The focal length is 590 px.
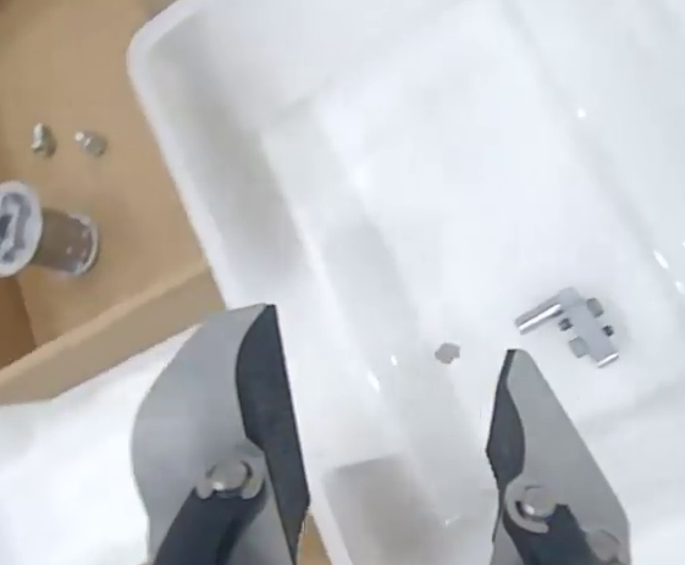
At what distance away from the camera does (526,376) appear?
0.386ft

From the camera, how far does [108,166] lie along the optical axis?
0.41m

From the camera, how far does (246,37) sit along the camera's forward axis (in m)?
0.35

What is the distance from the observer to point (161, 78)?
0.33 m

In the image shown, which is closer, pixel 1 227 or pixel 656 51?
pixel 656 51

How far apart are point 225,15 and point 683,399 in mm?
303

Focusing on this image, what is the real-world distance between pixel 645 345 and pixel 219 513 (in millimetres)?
250

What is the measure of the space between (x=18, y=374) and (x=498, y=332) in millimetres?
270

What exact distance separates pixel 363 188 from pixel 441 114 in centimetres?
5.8

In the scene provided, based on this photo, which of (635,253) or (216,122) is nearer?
(635,253)

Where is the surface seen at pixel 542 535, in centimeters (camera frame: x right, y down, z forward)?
(3.0, 3.8, 8.3)

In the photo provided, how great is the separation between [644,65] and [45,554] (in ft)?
1.52

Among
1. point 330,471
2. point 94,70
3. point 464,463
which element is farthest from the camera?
point 94,70

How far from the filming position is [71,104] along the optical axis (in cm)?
43.0

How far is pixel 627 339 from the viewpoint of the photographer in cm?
27.8

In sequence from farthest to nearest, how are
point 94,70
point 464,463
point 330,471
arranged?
point 94,70
point 464,463
point 330,471

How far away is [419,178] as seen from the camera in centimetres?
33.0

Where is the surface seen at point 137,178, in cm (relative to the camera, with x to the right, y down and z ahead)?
(-13.4, -6.7, 39.7)

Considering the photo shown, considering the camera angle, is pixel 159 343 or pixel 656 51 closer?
pixel 656 51

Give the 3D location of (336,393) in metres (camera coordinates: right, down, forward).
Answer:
(-0.003, 0.057, 0.299)

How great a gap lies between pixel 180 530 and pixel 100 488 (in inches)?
13.05

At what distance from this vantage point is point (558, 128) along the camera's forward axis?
1.010 feet

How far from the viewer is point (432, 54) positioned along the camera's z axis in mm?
339
